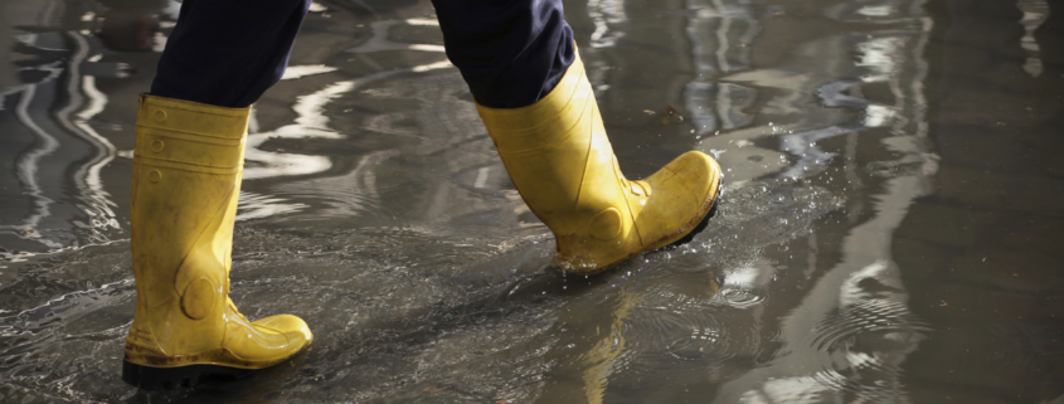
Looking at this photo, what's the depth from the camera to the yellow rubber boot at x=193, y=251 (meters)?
Approximately 1.62 m
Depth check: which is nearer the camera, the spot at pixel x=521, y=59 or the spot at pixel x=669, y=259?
The spot at pixel x=521, y=59
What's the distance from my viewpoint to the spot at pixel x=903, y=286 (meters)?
Approximately 1.90 m
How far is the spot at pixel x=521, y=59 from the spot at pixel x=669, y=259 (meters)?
Approximately 0.49 m
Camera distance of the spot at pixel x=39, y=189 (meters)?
Approximately 2.41 m
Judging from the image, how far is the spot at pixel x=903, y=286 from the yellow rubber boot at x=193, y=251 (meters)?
Approximately 1.07 m
